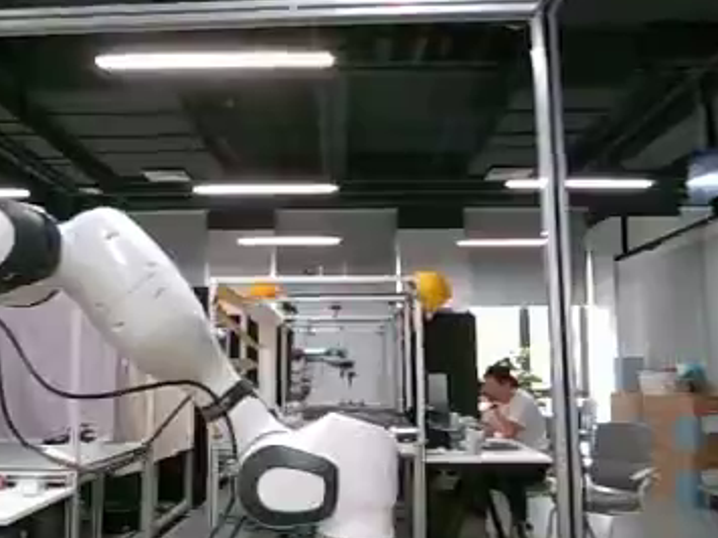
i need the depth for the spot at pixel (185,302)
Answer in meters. 0.807 m.
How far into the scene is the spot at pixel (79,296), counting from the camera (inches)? Depth: 31.4 in.
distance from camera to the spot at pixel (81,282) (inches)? It's roughly 31.1 in from the lens.
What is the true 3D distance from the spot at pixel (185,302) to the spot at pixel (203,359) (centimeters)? About 6.2 cm apart.
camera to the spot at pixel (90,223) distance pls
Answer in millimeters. Looks like 803 mm.
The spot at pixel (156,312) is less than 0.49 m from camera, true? No
